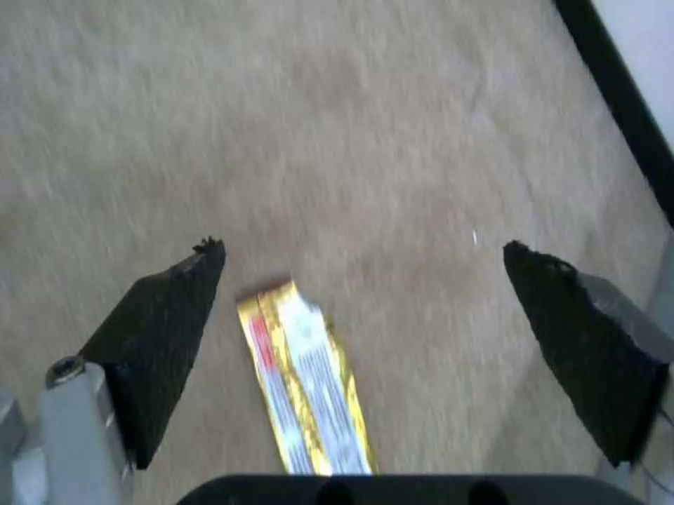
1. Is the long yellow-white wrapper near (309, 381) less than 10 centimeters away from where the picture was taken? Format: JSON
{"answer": false}
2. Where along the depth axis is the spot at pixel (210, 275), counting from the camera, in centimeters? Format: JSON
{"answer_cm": 11.4}
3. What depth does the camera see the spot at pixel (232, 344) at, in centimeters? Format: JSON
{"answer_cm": 29.2}
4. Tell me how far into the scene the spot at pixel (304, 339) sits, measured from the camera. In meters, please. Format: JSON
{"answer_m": 0.317}
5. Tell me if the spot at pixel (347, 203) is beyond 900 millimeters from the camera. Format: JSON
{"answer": false}
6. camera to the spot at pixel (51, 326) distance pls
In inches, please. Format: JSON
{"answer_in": 9.7}
